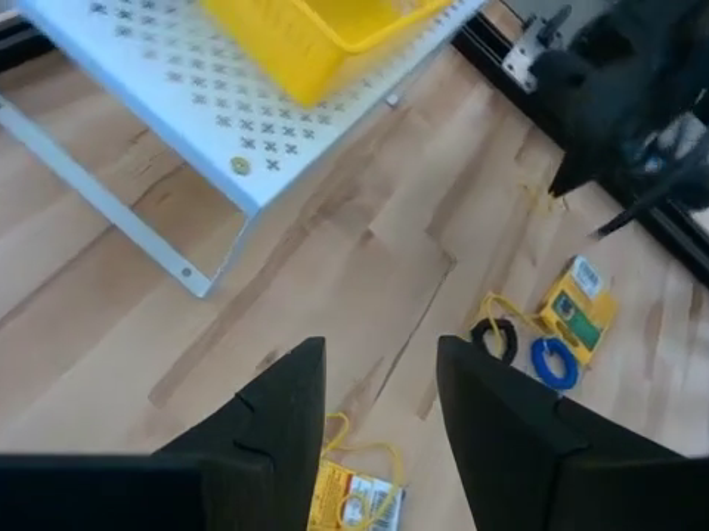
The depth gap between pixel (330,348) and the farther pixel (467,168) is 6 in.
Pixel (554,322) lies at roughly 19 in from the camera.
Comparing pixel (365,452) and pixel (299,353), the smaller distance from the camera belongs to pixel (299,353).
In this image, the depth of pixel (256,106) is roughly 10 in.
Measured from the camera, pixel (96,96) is 14 in away.
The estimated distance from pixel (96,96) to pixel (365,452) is 13 in.
